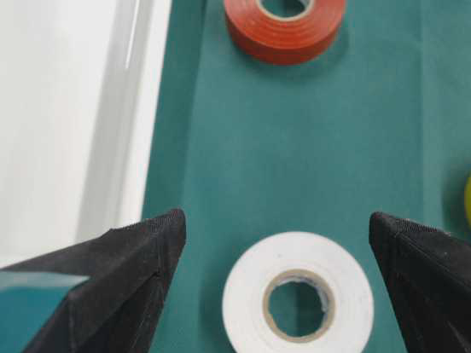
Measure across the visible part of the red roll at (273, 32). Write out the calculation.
Physical size ≈ 6.5 cm
Opposite edges: (229, 32), (336, 32)
Size in pixels = 336 − 229 = 107 px
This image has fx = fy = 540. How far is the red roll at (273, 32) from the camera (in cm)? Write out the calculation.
Depth = focal length × physical size / size in pixels = 540 × 6.5 / 107 = 32.8 cm
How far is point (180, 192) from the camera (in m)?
0.31
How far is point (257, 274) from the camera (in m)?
0.28
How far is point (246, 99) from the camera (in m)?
0.33
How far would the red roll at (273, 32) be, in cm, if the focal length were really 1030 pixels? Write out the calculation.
Depth = focal length × physical size / size in pixels = 1030 × 6.5 / 107 = 62.6 cm
